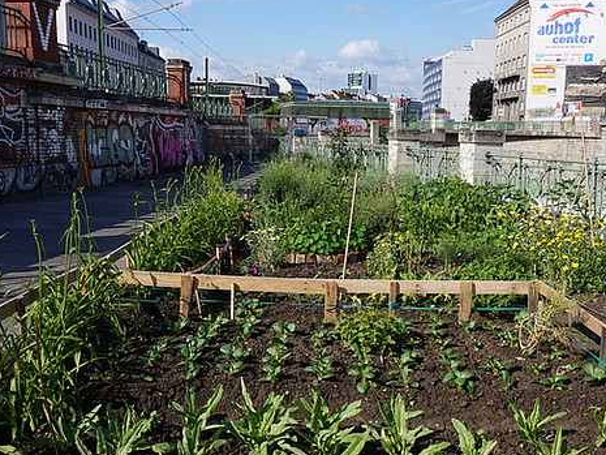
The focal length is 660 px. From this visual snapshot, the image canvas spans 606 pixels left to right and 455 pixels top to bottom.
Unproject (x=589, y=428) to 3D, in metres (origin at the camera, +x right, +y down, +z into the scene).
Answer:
(1.82, 1.27, 4.18)

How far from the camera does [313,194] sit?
11.5m

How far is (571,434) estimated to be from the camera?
162 inches

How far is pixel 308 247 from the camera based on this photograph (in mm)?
8550

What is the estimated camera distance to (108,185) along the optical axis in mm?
22271

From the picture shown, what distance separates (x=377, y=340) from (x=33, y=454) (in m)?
2.65

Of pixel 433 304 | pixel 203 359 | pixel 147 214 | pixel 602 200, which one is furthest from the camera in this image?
pixel 147 214

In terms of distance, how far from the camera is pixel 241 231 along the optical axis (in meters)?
10.2

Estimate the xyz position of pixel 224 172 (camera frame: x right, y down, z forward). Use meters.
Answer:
(-3.64, -2.54, 30.44)

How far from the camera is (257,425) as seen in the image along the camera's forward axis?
11.9 feet

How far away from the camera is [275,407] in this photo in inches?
145

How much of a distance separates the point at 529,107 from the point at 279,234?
7141 centimetres

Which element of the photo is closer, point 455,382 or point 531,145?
point 455,382

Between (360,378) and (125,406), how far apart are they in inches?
66.5

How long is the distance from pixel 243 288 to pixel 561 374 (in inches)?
110

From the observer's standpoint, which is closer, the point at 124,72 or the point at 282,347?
the point at 282,347

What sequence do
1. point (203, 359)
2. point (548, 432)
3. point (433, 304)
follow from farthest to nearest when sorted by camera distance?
point (433, 304)
point (203, 359)
point (548, 432)

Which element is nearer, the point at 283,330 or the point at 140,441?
the point at 140,441

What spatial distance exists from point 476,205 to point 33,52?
12429mm

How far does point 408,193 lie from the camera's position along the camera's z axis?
1123 cm

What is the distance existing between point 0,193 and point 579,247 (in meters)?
13.3

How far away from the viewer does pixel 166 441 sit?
380cm

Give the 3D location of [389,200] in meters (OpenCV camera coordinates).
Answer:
(1.30, -0.41, 10.01)
